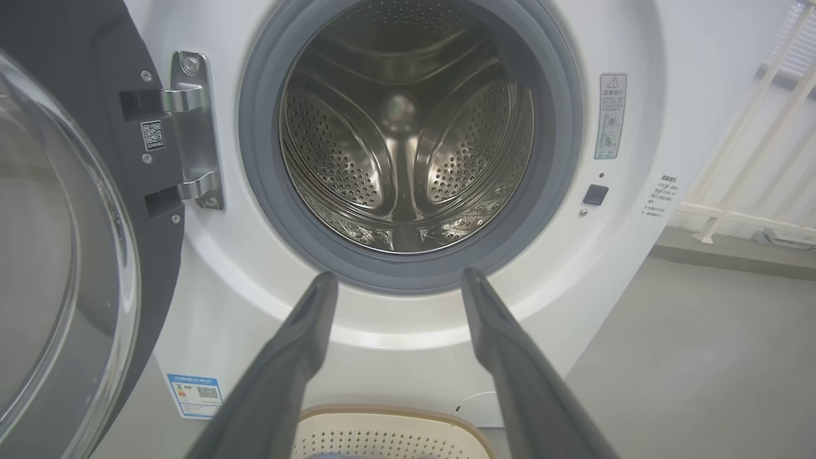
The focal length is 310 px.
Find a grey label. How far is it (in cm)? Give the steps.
Location: (613, 80)
Edges: (607, 158), (614, 74)
Size in pixels = √((614 - 607)² + (158 - 74)²) = 84 px
Physical size ≈ 7.8 cm
Distance from the camera = focal length × physical size / size in pixels = 310 × 7.8 / 84 = 28.8 cm
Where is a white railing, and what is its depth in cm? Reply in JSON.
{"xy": [743, 182], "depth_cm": 113.2}
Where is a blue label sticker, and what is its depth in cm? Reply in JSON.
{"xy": [196, 391], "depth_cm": 41.5}
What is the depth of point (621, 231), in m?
0.333
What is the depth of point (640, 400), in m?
0.636
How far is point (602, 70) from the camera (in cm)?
26.3
